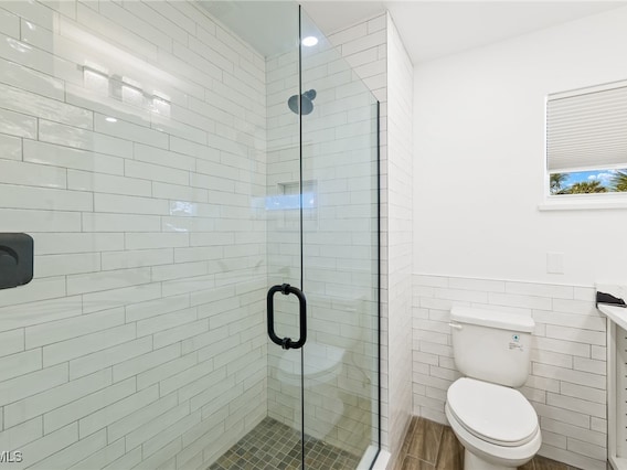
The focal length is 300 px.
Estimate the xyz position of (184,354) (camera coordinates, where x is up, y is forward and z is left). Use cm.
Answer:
(-55, 136, 60)

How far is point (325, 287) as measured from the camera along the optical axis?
158 cm

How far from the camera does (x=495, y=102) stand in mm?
2076

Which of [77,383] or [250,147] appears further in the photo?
[250,147]

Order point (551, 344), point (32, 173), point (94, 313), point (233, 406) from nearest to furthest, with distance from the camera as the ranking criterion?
point (32, 173)
point (94, 313)
point (233, 406)
point (551, 344)

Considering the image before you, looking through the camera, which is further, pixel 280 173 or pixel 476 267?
pixel 476 267

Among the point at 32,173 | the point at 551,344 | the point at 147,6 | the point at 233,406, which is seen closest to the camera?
the point at 32,173

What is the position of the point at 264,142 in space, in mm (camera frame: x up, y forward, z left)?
(544, 1765, 295)

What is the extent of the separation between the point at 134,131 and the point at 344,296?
4.25ft

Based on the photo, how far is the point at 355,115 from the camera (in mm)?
1703

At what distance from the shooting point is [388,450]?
177 cm

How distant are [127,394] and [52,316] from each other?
1.47ft

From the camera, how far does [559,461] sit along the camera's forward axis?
191 cm

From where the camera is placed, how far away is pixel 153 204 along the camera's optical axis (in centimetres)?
127

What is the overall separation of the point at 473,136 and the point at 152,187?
2.04m

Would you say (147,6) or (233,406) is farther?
(233,406)

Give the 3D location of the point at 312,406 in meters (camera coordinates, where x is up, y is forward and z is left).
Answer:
(-0.86, 1.51, 0.01)

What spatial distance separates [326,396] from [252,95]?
1.72m

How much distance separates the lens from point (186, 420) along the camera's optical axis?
53.6 inches

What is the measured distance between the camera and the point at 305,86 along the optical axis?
1486 millimetres

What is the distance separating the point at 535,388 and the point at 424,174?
1.56 metres

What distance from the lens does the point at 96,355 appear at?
1.05 metres

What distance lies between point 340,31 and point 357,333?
1.84m
